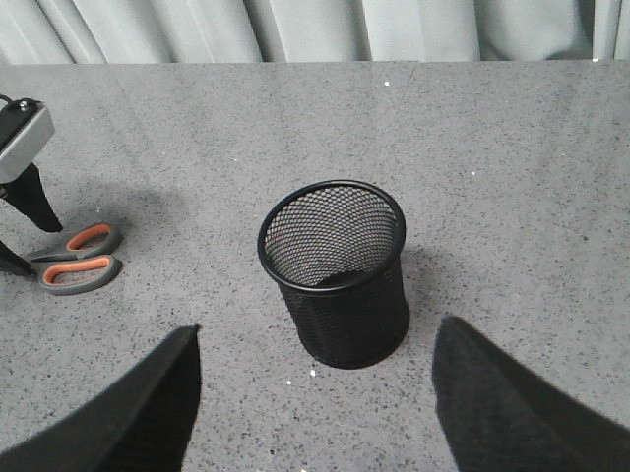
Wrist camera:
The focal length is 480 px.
Q: How far do I need to slide sideways to line up with the scissors? [inches] Roughly is fine.
A: 9 inches left.
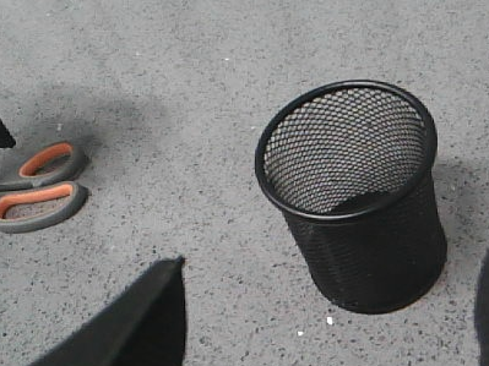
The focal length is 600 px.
Q: How far do I need to slide sideways to line up with the scissors? [inches] Roughly is fine.
A: 9 inches left.
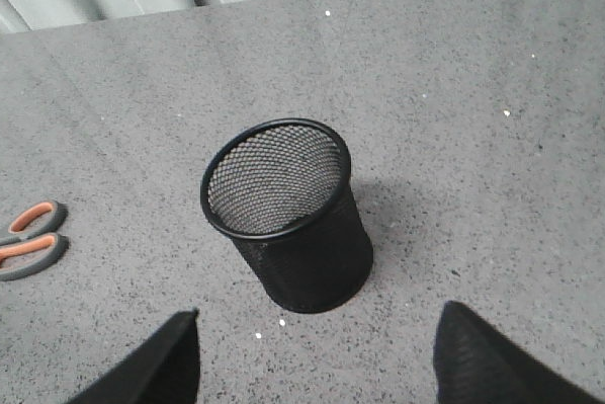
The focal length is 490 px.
Q: How far do I need to slide sideways to line up with the scissors? [inches] Roughly is fine.
A: 10 inches left.
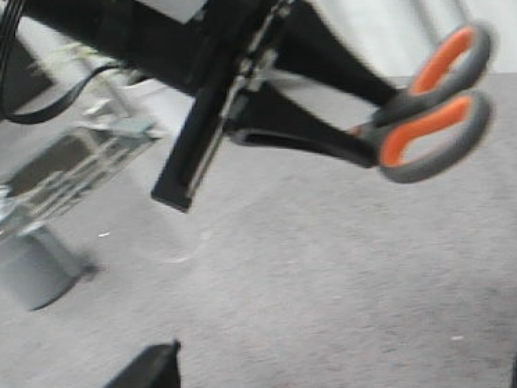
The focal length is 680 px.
Q: How far do I need to slide sideways to line up with the scissors? [inches] Roughly is fine.
A: 2 inches right.
